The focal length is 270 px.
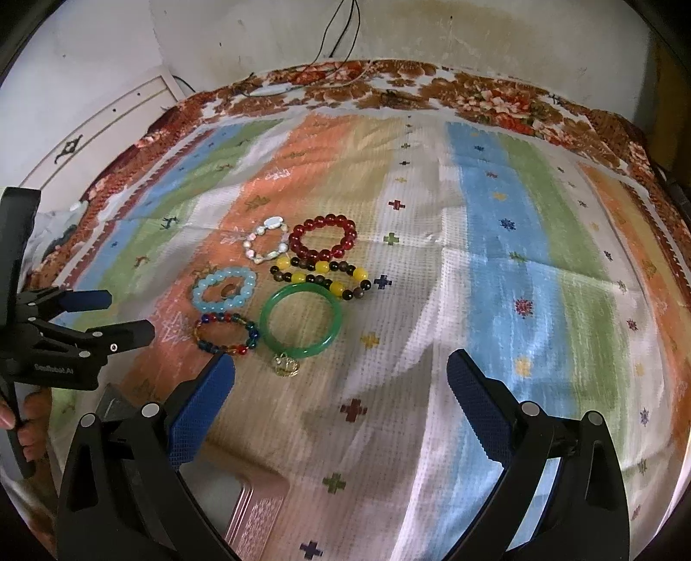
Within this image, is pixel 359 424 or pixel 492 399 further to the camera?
pixel 359 424

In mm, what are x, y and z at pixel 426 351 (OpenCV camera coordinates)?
(66, 55, 202)

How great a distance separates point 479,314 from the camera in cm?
21.4

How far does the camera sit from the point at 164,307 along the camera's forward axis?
0.249 m

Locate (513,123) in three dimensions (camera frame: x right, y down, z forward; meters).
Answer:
(0.423, -0.399, 0.476)

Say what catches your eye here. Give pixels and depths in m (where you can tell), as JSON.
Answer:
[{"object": "pink rectangular box", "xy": [254, 508]}, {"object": "gold charm", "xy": [285, 366], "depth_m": 0.206}, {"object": "white wall", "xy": [259, 39]}, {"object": "green bangle", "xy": [301, 319]}, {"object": "cloth", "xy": [497, 258], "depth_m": 0.246}]

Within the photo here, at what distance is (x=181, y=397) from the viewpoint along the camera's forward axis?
0.070 m

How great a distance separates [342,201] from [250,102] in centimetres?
68.1

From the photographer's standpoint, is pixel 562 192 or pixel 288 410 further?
pixel 562 192

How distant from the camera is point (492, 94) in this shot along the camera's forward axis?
541 mm

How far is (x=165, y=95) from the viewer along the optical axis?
76.2 centimetres

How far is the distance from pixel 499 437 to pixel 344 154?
1.430 feet

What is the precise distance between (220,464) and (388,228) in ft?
0.865

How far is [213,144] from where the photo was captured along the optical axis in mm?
521

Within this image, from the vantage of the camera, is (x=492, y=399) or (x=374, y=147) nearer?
(x=492, y=399)

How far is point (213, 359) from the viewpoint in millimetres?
95

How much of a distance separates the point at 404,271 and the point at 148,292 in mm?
300

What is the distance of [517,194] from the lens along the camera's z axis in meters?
0.312
